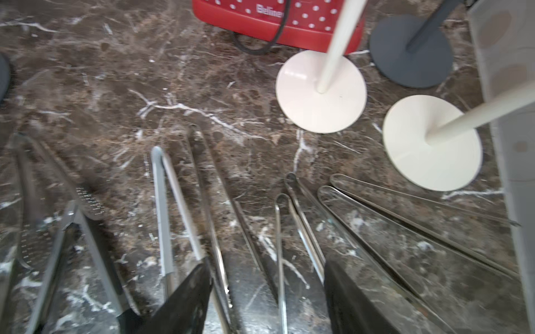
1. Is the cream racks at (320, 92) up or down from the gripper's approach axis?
Up
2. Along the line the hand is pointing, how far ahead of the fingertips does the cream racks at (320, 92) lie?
Roughly 24.3 centimetres
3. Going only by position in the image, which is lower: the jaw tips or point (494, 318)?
Point (494, 318)
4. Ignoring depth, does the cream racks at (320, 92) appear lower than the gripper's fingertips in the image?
No
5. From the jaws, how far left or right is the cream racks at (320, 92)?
Right: 8.0 centimetres
